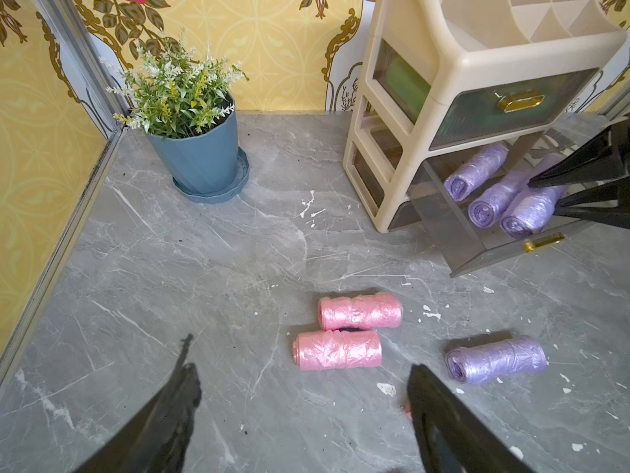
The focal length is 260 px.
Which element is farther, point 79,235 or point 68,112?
point 68,112

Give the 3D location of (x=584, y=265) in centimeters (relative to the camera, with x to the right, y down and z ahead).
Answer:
(41.7, 4.1, 43.6)

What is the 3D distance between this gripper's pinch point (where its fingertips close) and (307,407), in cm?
24.5

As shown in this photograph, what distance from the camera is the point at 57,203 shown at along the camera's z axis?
41.7 cm

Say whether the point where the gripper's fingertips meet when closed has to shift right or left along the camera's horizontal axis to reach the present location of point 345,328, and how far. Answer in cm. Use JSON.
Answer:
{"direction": "right", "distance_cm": 4.3}

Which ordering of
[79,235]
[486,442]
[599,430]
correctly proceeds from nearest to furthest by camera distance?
1. [486,442]
2. [599,430]
3. [79,235]

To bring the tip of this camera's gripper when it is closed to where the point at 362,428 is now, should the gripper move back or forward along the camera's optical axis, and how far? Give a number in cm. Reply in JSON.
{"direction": "forward", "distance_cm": 20.3}

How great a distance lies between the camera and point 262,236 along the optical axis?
0.413m

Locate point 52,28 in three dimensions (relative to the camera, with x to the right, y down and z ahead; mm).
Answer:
(-438, -324, 405)

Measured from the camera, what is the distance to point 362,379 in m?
0.323

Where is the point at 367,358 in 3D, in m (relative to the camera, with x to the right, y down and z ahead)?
(0.059, 0.129, 0.308)

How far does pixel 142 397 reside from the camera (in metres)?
0.291

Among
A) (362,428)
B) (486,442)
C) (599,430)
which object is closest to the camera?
(486,442)

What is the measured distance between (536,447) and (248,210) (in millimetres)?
454

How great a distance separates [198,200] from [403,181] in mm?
316

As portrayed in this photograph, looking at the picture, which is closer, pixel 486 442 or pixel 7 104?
pixel 486 442

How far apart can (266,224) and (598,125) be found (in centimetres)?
80.0

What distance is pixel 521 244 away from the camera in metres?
0.288

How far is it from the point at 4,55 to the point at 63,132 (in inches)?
4.52

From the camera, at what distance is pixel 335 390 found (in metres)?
0.315

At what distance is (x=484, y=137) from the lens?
1.041ft

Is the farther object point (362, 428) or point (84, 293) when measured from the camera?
point (84, 293)

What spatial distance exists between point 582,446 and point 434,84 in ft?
1.301

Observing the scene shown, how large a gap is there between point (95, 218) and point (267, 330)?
32.8 cm

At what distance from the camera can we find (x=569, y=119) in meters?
0.659

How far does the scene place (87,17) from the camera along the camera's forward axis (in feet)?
1.418

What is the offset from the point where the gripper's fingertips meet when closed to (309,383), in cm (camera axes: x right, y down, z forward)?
(-0.2, 11.3, 21.9)
